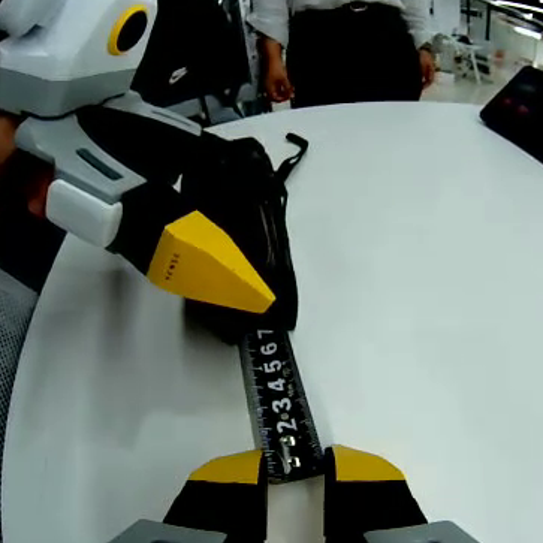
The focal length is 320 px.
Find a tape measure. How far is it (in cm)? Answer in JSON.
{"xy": [284, 428], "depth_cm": 11.1}
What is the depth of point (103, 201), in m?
0.096
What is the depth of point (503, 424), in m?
0.126
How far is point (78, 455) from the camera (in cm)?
13.4
